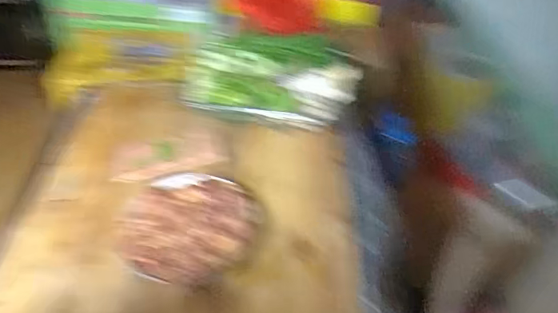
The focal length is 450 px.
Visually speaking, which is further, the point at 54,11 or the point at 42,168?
the point at 54,11

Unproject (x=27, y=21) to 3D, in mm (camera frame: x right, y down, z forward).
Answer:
(-1119, -603, 2005)

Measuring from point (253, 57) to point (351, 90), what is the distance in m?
0.193

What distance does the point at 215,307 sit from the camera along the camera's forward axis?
53.3cm

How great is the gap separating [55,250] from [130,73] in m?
0.449

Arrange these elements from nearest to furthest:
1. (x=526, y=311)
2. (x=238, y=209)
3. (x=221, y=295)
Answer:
1. (x=526, y=311)
2. (x=221, y=295)
3. (x=238, y=209)

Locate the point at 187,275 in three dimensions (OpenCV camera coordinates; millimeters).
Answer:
(-109, 141, 537)

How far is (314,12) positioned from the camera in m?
1.054

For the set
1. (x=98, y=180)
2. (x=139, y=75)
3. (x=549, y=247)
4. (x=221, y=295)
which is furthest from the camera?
(x=139, y=75)

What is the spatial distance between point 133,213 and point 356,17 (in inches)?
27.80

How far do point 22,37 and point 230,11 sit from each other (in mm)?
1425

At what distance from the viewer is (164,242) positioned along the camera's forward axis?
56.4cm

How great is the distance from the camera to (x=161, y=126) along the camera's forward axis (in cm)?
78.6

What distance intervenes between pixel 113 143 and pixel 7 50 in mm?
1616

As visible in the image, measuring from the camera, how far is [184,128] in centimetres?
77.6

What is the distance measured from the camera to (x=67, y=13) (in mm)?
1051

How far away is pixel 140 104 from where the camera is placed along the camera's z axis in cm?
84.9

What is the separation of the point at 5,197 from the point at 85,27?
128.8 centimetres

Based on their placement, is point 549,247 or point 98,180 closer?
point 549,247

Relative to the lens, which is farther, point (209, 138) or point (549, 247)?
point (209, 138)

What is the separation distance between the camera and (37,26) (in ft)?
6.668

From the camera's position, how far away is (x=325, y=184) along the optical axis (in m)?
0.678

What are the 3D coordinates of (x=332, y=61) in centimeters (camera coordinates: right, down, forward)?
(9.8, -17.4, 82.6)
